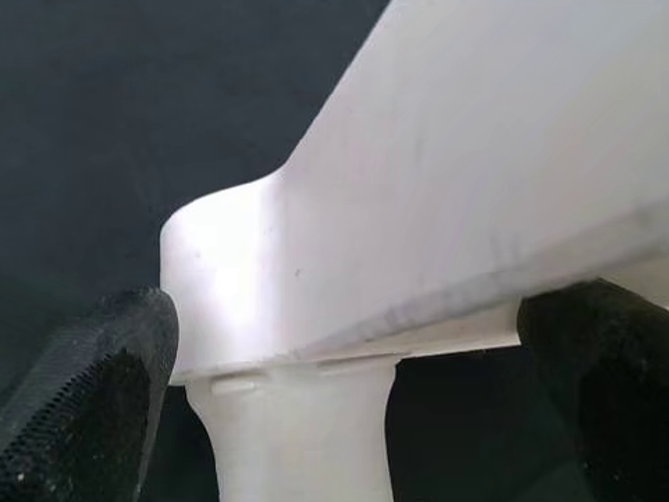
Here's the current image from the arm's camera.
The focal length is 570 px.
Q: distance from camera to the surface at (248, 403)?
A. 11 cm
B. 6 cm
A: A
Q: I want to know how far the surface at (341, 452) is from the camera.
A. 38 cm
B. 11 cm
C. 25 cm
D. 17 cm
A: B
Q: What distance is the surface at (63, 369) from the camera at?
A. 1 cm
B. 3 cm
C. 6 cm
D. 2 cm
A: C
